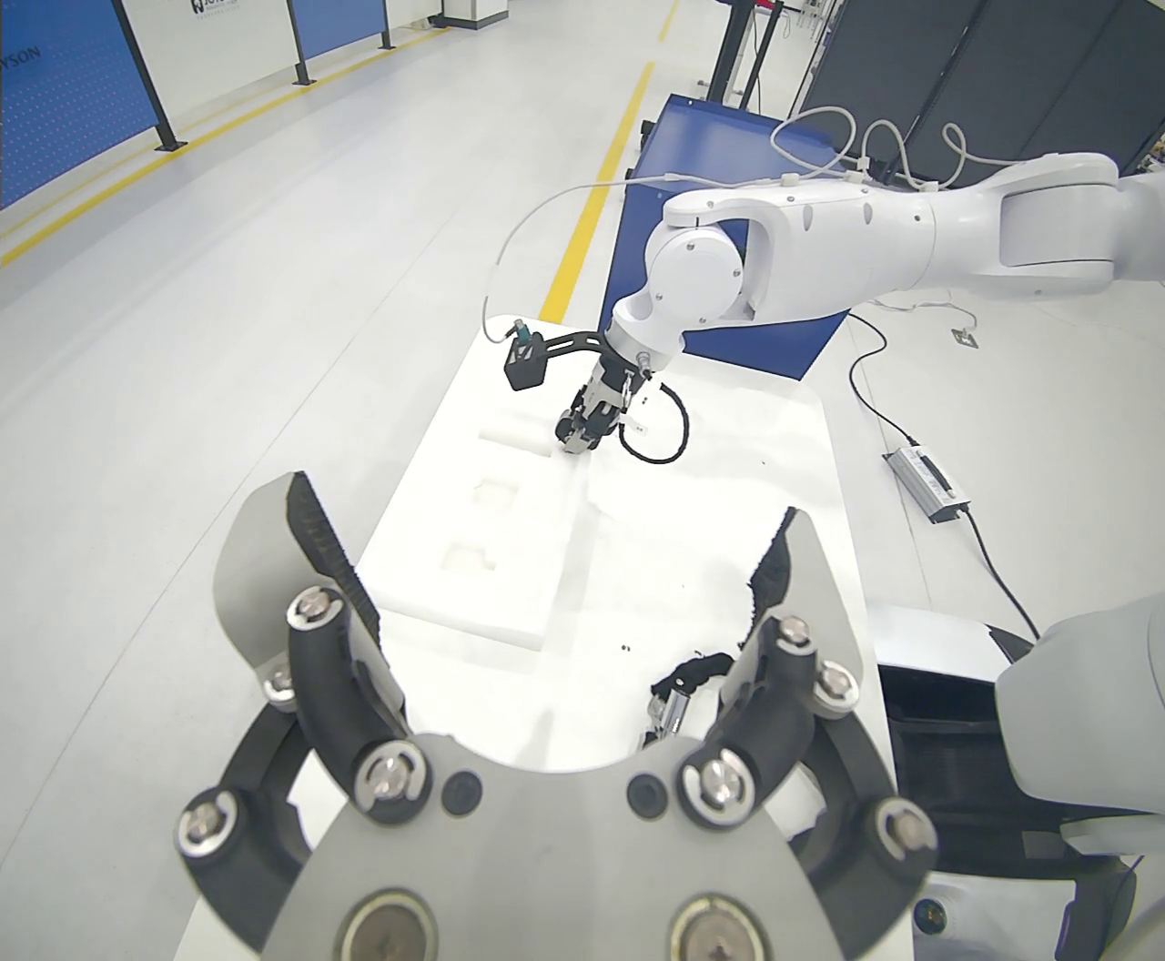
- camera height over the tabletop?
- 46.3 centimetres
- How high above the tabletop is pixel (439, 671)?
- 0.0 centimetres
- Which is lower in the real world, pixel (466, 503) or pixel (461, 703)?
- pixel (461, 703)
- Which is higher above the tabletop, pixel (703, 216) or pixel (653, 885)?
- pixel (653, 885)
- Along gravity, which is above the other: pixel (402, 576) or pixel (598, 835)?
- pixel (598, 835)
